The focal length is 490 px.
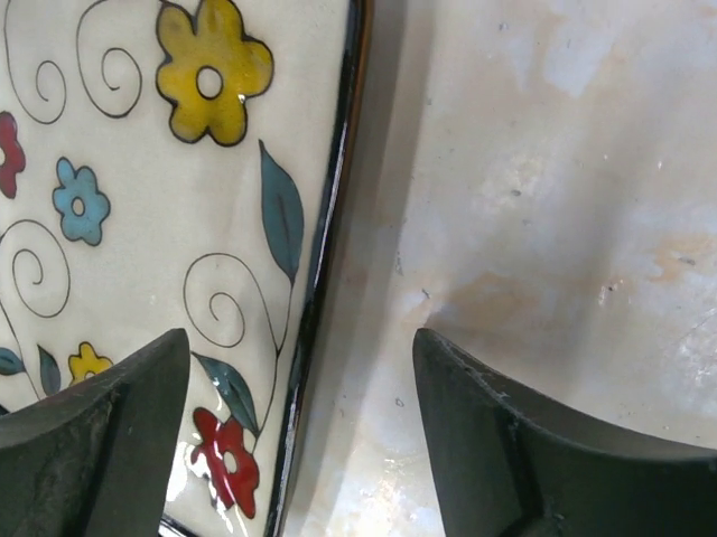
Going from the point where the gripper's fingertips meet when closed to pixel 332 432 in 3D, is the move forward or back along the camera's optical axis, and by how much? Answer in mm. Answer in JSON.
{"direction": "forward", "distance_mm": 28}

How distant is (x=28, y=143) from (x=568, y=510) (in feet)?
0.76

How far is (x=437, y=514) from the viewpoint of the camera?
6.51 inches

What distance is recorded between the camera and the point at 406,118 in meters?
0.14

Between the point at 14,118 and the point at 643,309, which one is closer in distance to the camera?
the point at 643,309

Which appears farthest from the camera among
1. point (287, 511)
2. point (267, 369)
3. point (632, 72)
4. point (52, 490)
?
point (287, 511)

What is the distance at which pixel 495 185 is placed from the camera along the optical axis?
5.45 inches

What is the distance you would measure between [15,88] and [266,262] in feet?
0.47

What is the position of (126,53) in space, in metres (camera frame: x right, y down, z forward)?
(-0.084, -0.078, 0.166)

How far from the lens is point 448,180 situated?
0.14m

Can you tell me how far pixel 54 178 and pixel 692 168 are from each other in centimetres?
22.2

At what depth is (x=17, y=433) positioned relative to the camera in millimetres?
67

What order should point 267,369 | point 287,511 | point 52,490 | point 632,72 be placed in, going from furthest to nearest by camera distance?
1. point 287,511
2. point 267,369
3. point 632,72
4. point 52,490

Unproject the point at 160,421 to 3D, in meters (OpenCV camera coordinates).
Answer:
(-0.049, 0.037, 0.114)

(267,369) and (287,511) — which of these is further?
(287,511)

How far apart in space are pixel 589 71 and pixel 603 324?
0.07m

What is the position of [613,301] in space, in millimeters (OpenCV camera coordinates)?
(66, 9, 132)

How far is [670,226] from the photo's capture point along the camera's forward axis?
12.5cm

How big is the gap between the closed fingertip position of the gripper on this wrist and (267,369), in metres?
0.02

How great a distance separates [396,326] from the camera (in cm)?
15.8

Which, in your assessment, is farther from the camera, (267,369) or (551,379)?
(267,369)

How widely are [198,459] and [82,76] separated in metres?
0.16

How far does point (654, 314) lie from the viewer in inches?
5.09

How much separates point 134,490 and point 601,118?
13.9cm

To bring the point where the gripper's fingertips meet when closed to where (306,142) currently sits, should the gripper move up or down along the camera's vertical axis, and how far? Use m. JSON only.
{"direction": "up", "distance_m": 0.059}

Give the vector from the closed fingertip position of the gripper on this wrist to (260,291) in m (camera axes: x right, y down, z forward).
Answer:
(-0.015, -0.014, 0.012)

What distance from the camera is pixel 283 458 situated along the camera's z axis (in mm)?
163
